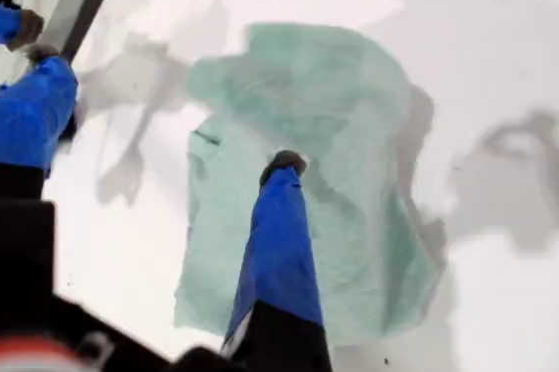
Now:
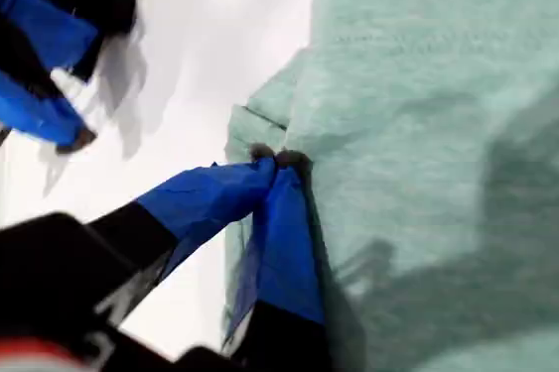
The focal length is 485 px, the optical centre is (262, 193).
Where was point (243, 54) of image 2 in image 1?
[146, 153]
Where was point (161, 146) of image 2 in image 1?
[110, 209]
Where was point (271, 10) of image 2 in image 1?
[154, 132]
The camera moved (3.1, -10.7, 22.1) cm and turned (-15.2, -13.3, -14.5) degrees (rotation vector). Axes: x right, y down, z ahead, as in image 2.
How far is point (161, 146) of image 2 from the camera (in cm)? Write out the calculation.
In image 1: (110, 209)
Lens distortion: small
With the camera's turn undone = (110, 209) rotated by (15.2, 13.3, 14.5) degrees = (241, 57)
Shift in y = 57 - 146 = -89 px
Pixels from centre = 57 - 193 = -136 px
Depth = (focal length * move down - pixels from centre * move ahead) / shift = (485 * (-10.7) - (-136) * 22.1) / (-89) = (-5189.5 - (-3005.6)) / (-89) = -2183.9 / (-89) = 24.5 cm
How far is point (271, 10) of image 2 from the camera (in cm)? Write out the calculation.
In image 1: (154, 132)
Lens distortion: small
With the camera's turn undone = (154, 132) rotated by (15.2, 13.3, 14.5) degrees = (301, -16)
Shift in x = 301 - 271 = 30 px
Pixels from centre = 301 - 262 = 39 px
Depth = (focal length * move right - pixels from centre * move ahead) / shift = (485 * 3.1 - 39 * 22.1) / 30 = (1503.5 - 861.9) / 30 = 641.6 / 30 = 21.4 cm
